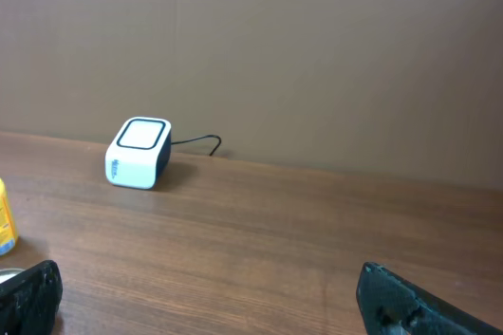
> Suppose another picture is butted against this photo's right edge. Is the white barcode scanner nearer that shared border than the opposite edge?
no
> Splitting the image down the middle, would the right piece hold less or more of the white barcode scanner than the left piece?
less
